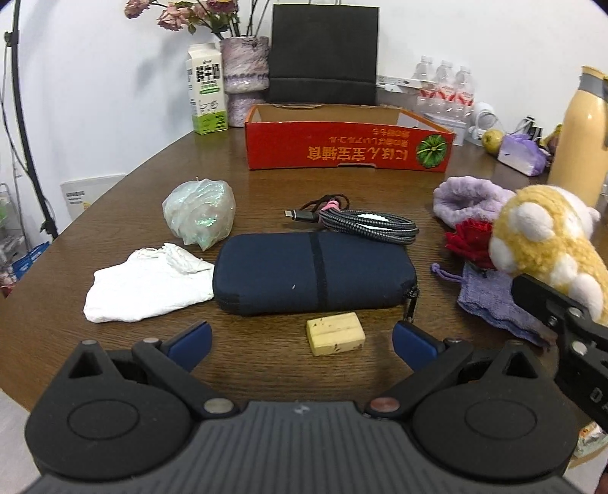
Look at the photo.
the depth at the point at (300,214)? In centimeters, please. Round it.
26 centimeters
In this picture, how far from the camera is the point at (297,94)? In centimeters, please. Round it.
61 centimeters
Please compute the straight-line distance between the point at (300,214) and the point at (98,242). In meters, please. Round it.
0.23 meters
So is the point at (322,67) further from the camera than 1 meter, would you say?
no
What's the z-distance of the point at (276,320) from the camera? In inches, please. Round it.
7 inches
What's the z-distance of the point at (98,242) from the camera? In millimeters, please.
256 millimeters
